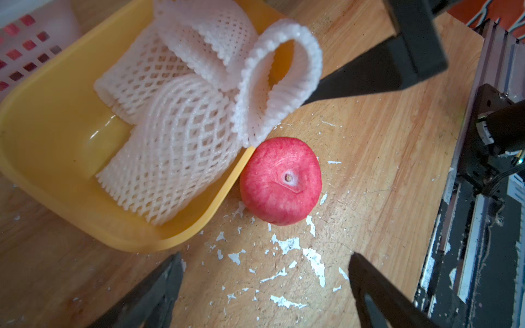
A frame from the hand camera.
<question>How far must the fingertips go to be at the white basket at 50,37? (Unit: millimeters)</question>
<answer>211 mm</answer>
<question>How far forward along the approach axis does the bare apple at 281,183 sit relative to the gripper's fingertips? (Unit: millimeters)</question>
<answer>59 mm</answer>
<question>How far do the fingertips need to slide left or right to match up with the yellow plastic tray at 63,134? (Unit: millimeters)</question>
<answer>179 mm to the left</answer>
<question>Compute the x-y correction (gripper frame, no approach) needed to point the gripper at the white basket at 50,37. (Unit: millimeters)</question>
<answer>158 mm to the left; 102 mm up</answer>
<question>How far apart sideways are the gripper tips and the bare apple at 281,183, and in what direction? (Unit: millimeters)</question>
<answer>13 mm to the right</answer>
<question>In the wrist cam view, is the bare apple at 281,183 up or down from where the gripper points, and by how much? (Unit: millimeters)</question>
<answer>6 mm up</answer>
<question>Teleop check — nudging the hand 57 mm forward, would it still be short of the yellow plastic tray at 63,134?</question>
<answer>yes</answer>
